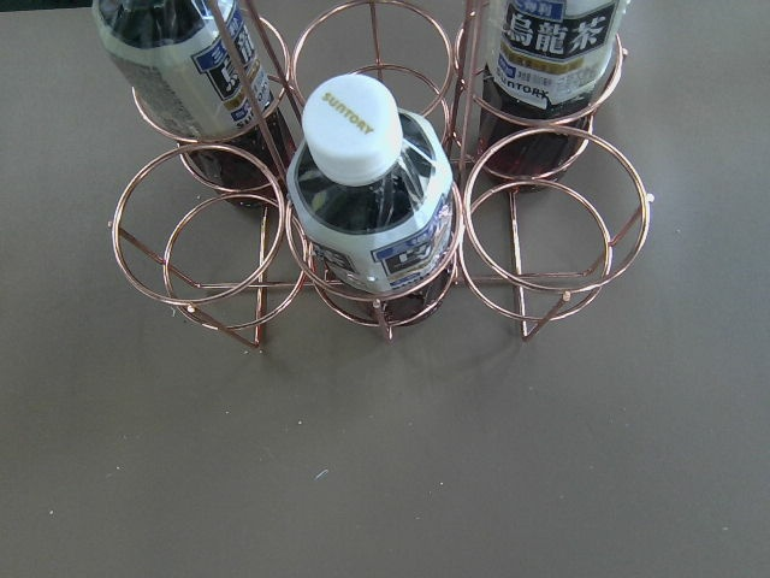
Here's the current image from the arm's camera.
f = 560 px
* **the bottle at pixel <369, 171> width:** 5.9 centimetres
